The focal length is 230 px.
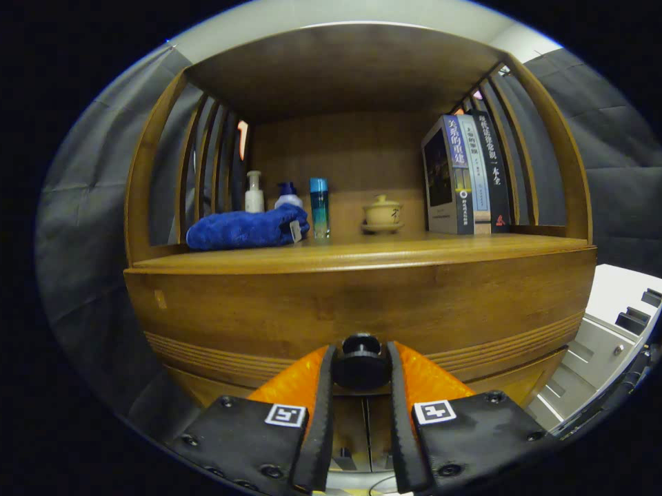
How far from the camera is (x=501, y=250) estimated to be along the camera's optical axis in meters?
0.146

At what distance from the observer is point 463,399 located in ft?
0.189

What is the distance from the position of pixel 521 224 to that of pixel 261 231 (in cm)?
40.0

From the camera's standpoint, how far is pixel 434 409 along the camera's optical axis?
5.6 cm

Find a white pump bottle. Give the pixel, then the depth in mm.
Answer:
(254, 193), 495 mm

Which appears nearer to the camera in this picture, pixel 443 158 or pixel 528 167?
pixel 528 167

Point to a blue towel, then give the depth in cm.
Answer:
[245, 229], 29.5 cm

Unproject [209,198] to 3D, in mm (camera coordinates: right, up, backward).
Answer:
(-236, 111, -382)

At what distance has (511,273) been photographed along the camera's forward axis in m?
0.141

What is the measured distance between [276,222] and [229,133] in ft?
1.079

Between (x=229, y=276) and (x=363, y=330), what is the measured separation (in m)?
0.116

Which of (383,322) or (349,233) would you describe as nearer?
(383,322)

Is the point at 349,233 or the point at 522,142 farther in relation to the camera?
the point at 349,233

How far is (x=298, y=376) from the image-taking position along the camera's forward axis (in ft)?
0.325

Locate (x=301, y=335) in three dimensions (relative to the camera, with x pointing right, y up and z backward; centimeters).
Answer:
(-2.5, -7.9, -16.5)

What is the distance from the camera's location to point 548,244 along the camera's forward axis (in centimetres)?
14.1

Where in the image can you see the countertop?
(362, 256)

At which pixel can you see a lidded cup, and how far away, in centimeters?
(383,213), 41.9 centimeters

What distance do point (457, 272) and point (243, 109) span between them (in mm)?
591

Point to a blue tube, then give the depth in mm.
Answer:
[319, 207], 483 mm

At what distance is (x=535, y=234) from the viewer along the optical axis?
22.8 cm

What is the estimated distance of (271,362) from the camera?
16.9 cm
